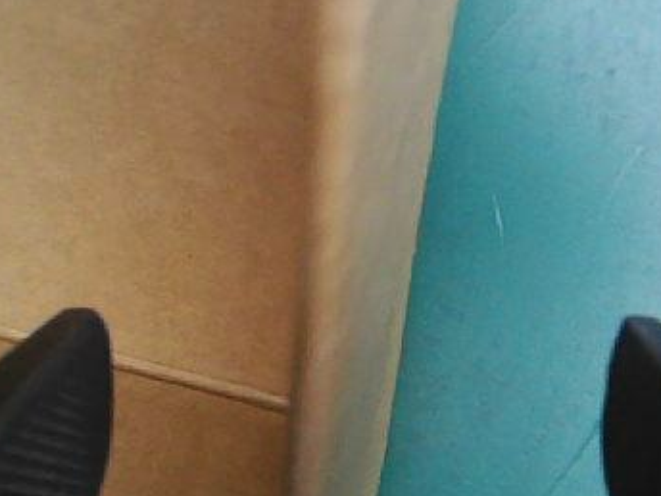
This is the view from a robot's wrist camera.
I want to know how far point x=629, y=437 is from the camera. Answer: approx. 11.6 cm
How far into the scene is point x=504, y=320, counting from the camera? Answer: approx. 23.3 cm
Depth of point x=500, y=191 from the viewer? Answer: approx. 22.6 cm
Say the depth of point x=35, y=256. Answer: approx. 24.7 cm
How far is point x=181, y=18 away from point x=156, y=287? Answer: approx. 6.8 cm
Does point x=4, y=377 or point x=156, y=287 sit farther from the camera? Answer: point x=156, y=287
